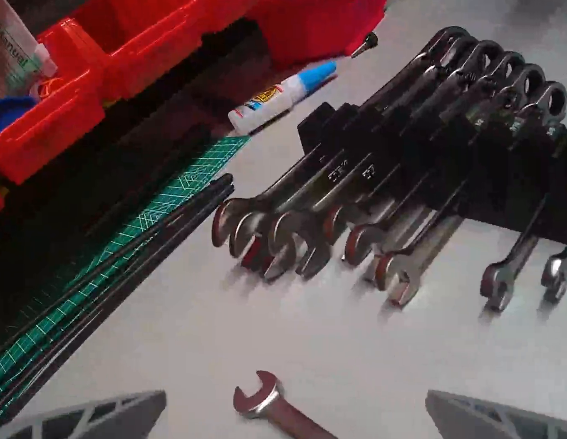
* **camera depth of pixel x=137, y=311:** 25.4 centimeters
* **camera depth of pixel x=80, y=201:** 44.3 centimeters
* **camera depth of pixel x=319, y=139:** 24.8 centimeters
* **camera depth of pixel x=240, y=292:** 22.5 centimeters
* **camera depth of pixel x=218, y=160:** 36.2 centimeters
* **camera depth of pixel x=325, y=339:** 17.7 centimeters
